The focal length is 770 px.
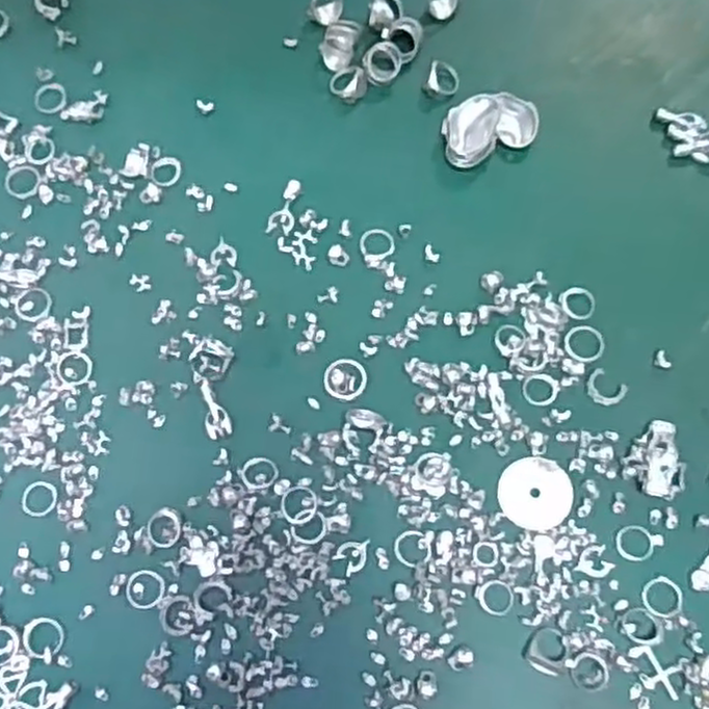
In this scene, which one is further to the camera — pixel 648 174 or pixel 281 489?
pixel 648 174

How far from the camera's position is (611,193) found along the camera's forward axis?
20.82 inches

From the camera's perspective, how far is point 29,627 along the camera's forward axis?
0.423 metres

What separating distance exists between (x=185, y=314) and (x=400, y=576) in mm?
213

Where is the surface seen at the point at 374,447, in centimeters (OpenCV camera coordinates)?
(1.2, 5.7, 46.0)

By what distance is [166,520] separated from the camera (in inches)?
17.44

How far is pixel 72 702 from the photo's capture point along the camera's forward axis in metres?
0.410

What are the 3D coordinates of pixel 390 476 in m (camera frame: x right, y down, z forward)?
(0.021, 0.073, 0.455)

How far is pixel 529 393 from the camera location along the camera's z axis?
0.475 metres

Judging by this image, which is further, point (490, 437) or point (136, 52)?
point (136, 52)

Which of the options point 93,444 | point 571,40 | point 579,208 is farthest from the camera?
point 571,40

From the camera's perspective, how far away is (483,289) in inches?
19.63

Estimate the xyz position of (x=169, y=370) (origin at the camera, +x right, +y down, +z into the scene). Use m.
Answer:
(-0.116, 0.010, 0.478)

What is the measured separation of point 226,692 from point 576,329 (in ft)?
0.993

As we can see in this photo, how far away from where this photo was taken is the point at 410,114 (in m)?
0.547

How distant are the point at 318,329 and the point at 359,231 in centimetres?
7.4

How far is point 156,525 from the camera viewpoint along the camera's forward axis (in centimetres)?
44.2

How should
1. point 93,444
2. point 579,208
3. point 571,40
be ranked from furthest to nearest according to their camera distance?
point 571,40
point 579,208
point 93,444

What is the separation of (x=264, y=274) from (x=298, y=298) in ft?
0.094

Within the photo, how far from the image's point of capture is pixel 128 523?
1.459 feet

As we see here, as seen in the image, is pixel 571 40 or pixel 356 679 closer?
pixel 356 679

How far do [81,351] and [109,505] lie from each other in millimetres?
102

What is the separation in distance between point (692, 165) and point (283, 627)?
0.406 metres
